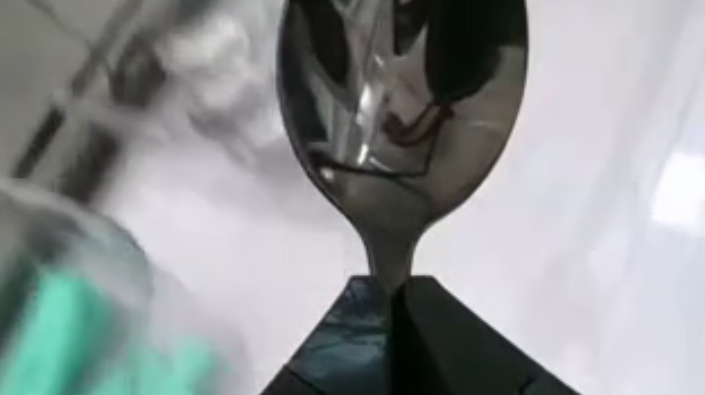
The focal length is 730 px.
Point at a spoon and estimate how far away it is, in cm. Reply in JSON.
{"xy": [405, 16], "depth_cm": 10.9}
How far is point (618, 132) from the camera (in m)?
0.329
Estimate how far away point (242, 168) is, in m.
0.401
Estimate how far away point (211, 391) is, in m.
0.348
